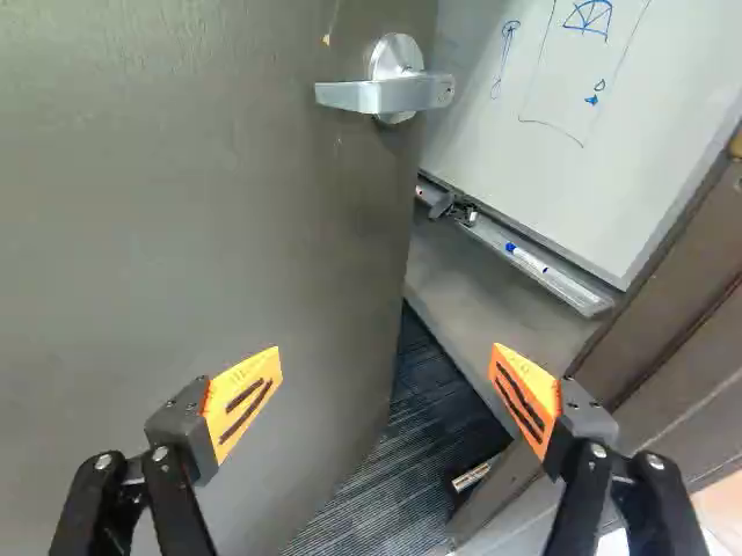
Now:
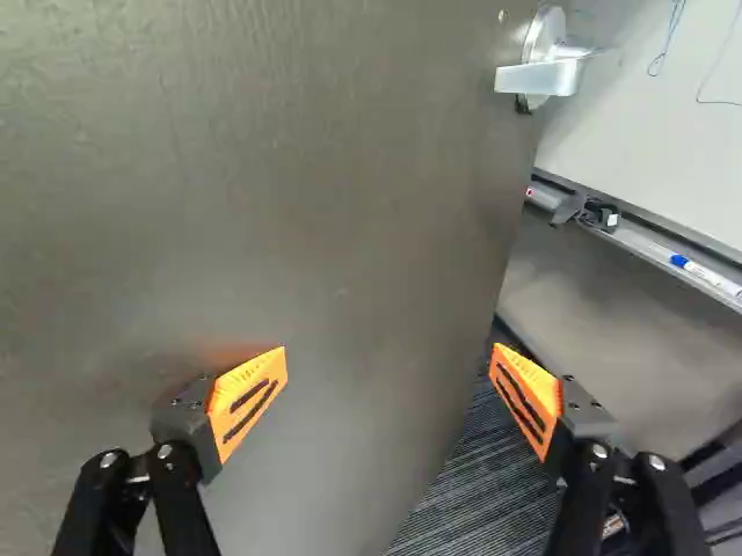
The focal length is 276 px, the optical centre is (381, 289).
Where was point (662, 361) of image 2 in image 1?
[520, 335]
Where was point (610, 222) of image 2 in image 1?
[471, 218]
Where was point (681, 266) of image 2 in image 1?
[511, 252]
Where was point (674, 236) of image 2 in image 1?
[510, 229]
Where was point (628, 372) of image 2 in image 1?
hidden
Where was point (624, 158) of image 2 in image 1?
[479, 165]
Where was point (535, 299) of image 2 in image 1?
[438, 288]
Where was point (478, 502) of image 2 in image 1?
[373, 465]
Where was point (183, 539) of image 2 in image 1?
on the gripper
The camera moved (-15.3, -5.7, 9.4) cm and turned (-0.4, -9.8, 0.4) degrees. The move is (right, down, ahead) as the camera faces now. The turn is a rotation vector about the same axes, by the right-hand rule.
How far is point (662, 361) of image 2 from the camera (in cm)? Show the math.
Same point in image 1: (520, 335)
Lens distortion: too large to triangulate
Depth ≈ 74.5 cm
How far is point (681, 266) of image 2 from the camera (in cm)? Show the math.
Same point in image 1: (511, 252)
Lens distortion: too large to triangulate
Depth ≈ 52.4 cm
